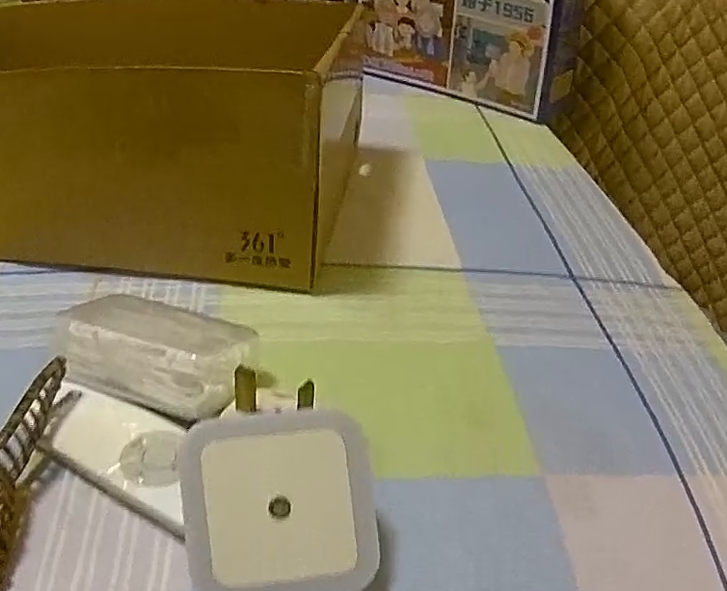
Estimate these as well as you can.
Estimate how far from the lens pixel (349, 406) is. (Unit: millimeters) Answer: Looks like 334 millimeters.
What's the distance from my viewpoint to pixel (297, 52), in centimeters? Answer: Depth: 53.7 centimeters.
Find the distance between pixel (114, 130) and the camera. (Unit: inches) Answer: It's roughly 14.2 inches from the lens.
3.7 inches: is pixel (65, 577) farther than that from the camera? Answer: yep
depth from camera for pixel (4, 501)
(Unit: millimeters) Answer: It's roughly 244 millimeters from the lens.
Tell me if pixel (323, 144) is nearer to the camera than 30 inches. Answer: yep
